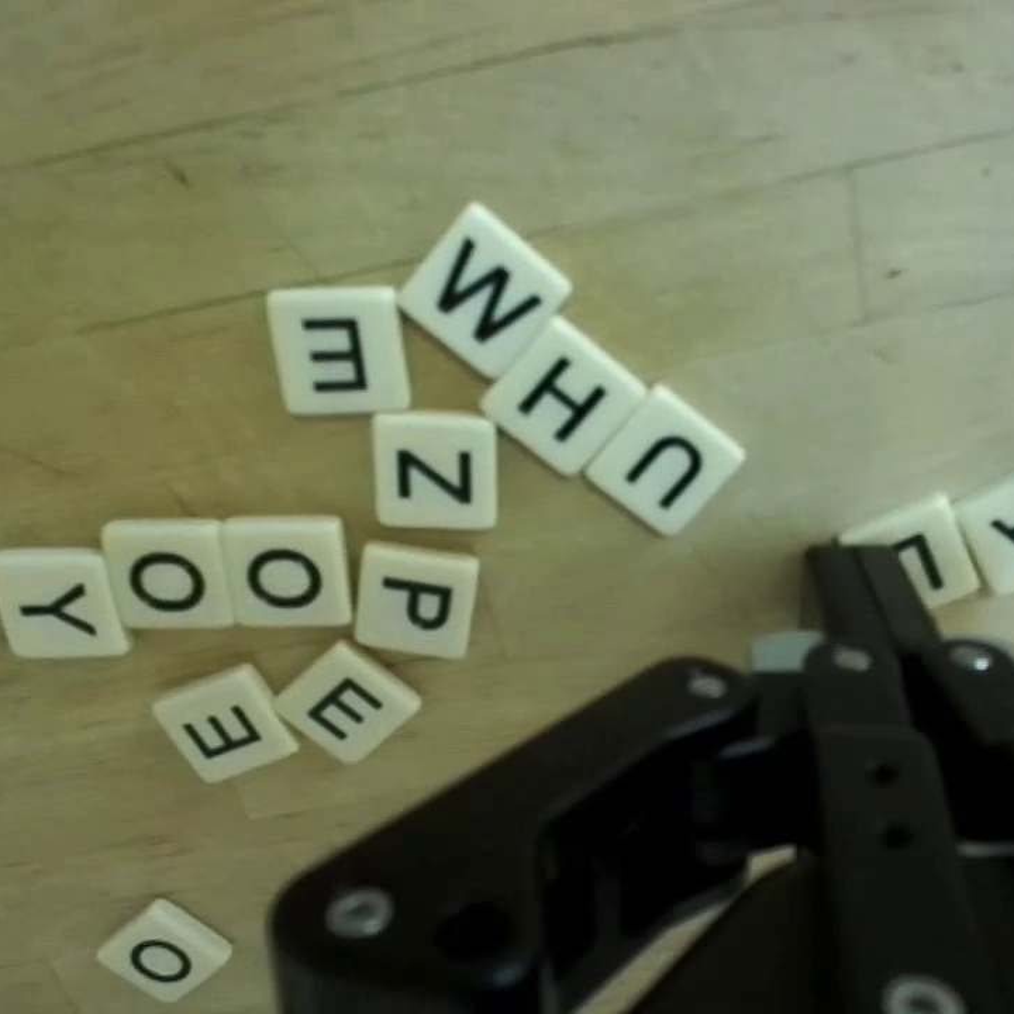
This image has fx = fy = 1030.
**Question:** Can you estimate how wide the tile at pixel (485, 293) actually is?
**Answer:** 19 mm

